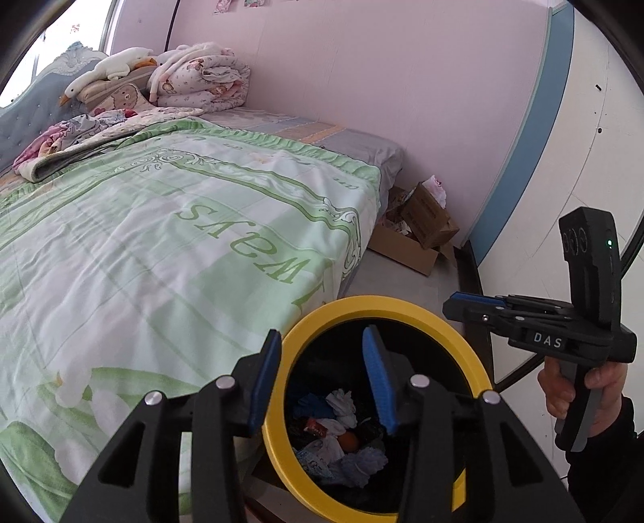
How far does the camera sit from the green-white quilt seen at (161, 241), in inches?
Around 10.8 in.
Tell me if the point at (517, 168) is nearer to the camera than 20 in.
No.
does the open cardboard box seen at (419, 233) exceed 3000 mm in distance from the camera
No.
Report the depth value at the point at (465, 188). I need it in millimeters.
Around 1312 mm.
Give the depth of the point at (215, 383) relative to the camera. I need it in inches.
Around 2.9 in.
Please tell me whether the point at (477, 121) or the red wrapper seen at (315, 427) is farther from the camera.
The point at (477, 121).
